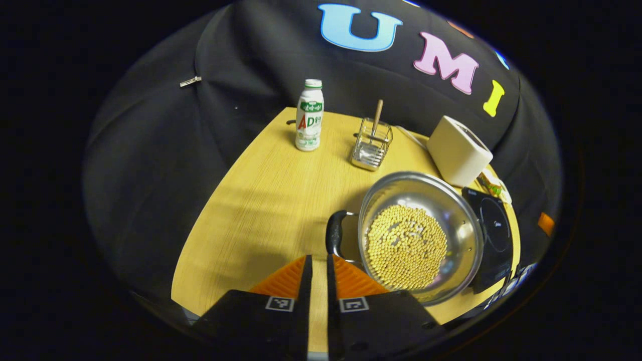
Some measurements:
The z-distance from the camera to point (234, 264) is 20 centimeters.
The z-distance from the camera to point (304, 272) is 10 centimeters.
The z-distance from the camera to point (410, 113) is 57 centimeters.
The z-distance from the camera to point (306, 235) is 26 centimeters.
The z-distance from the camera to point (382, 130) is 38 centimeters.
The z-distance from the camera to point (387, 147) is 32 centimeters.
